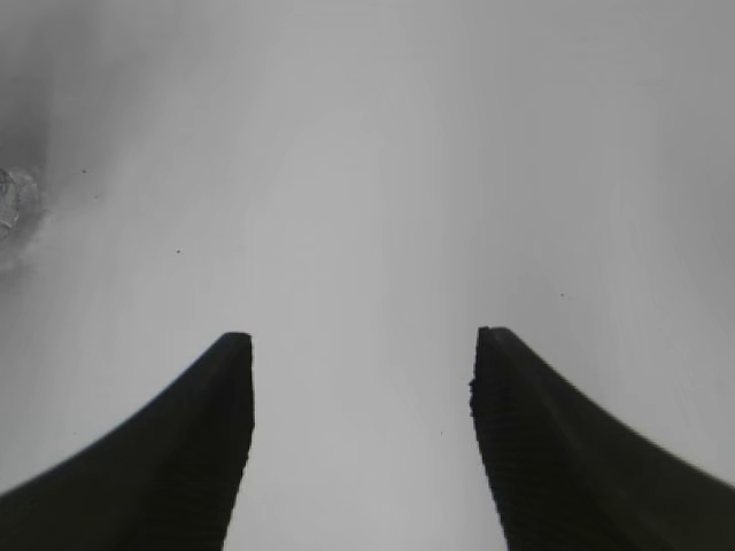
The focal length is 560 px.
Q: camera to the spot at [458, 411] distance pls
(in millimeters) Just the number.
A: 331
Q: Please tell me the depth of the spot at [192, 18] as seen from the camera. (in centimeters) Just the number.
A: 37.1
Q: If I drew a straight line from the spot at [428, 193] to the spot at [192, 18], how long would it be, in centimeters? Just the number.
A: 19.3
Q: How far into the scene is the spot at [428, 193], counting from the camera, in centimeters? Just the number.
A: 34.9
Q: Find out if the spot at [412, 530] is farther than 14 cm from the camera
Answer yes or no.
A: yes
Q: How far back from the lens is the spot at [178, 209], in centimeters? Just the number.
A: 35.6
